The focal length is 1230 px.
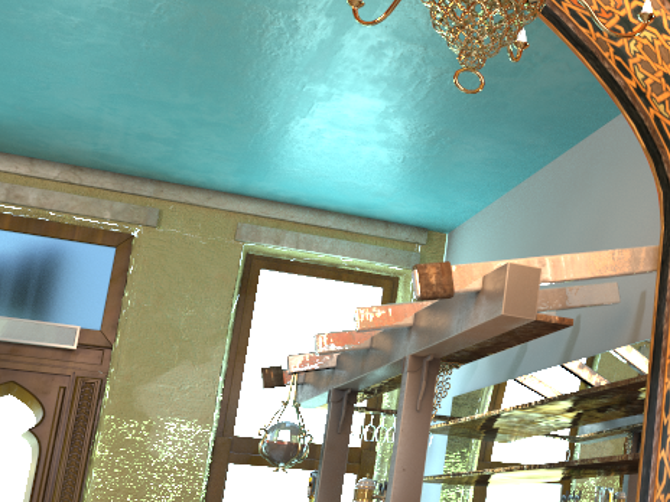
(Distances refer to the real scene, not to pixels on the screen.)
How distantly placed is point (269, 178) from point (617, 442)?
17.2 feet

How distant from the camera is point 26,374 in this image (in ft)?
40.9

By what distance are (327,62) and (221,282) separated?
4.20 meters

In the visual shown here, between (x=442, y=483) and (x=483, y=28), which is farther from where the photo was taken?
(x=442, y=483)

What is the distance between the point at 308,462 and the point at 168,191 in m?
2.93

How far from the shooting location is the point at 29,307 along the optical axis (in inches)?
493

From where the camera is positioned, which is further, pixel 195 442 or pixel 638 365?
pixel 195 442

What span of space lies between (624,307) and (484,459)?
8.85 feet

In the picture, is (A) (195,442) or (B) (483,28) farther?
(A) (195,442)

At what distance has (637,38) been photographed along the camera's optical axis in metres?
5.97

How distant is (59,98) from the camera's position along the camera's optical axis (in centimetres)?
1068

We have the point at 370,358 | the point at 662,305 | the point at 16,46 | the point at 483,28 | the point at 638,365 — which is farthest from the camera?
the point at 16,46

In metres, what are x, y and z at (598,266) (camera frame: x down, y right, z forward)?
(0.08, 1.35, 6.42)

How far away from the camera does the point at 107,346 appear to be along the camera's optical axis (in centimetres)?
1251

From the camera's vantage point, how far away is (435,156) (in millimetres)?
10658

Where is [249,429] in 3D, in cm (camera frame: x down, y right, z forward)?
(172, -74, 1260)

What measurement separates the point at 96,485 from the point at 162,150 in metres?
3.06

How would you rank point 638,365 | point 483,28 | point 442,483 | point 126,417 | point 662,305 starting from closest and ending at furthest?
point 483,28 < point 662,305 < point 638,365 < point 442,483 < point 126,417

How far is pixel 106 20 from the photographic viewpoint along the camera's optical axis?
8882 mm

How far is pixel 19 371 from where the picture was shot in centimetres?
1247

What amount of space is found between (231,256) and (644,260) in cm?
678

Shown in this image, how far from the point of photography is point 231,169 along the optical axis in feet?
39.3

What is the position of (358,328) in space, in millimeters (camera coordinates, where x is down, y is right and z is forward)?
(451, 154, 7465)
